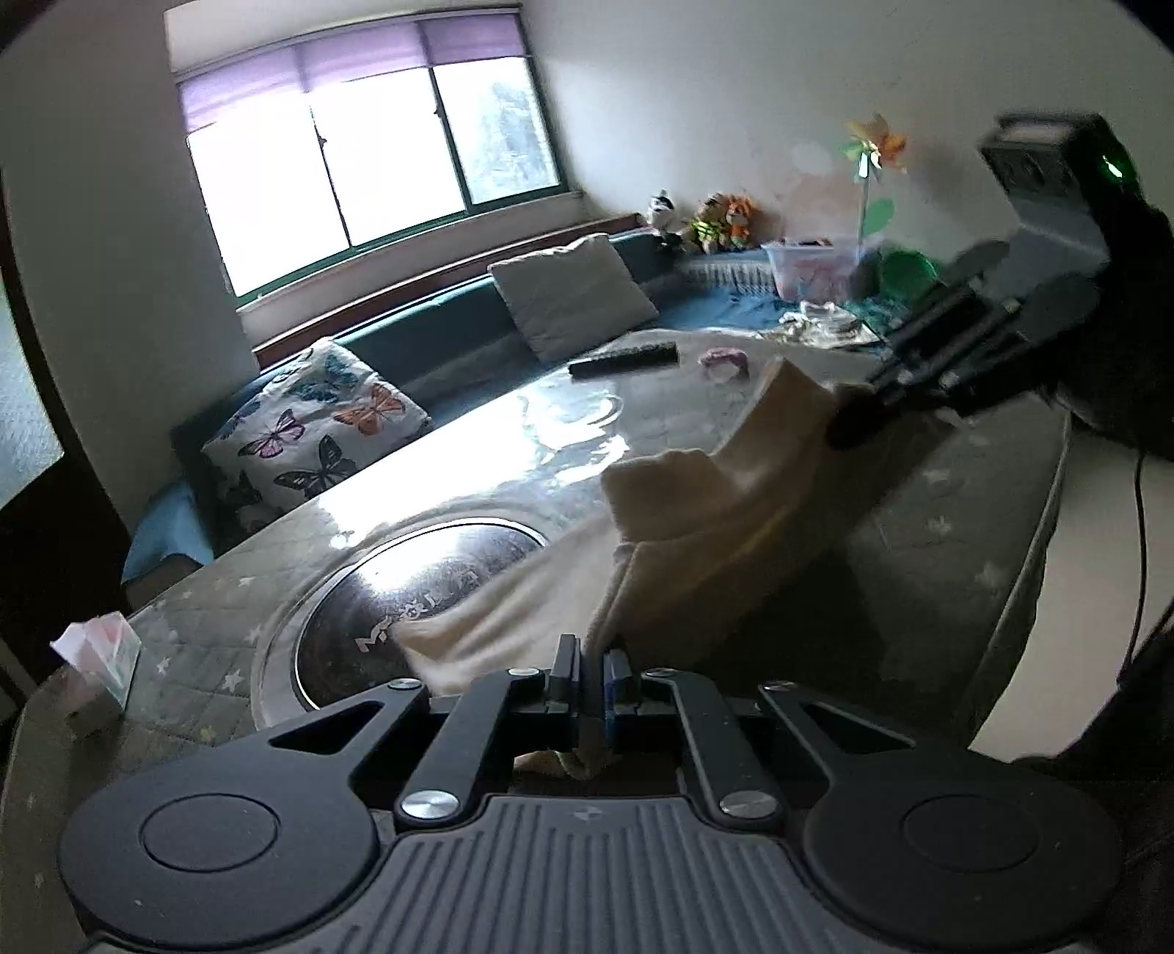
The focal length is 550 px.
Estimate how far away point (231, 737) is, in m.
0.327
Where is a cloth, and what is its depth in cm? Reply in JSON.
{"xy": [695, 538], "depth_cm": 18.9}
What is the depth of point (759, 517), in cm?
20.5
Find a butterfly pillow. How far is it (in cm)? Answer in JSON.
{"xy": [328, 415], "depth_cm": 153.9}
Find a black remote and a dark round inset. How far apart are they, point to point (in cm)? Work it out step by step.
Black remote: at (650, 356), depth ≈ 76.9 cm
Dark round inset: at (344, 654), depth ≈ 39.4 cm
Gap across the image ≈ 44.1 cm
Depth gap = 76.9 - 39.4 = 37.5 cm
Straight-line distance = √(gap across the image² + depth gap²) = √(44.1² + 37.5²) = 57.9 cm
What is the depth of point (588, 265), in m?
2.126
